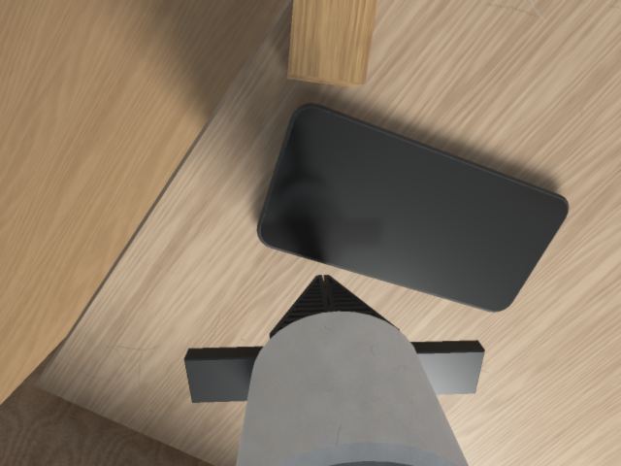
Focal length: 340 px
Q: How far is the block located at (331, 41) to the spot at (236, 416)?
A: approximately 0.221m
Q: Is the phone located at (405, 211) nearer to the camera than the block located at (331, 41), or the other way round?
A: the block
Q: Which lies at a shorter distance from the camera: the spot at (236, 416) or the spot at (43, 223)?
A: the spot at (236, 416)
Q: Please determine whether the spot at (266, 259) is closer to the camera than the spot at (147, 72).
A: yes
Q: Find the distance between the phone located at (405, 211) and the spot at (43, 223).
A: approximately 1.282m
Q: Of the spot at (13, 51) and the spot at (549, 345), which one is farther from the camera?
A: the spot at (13, 51)
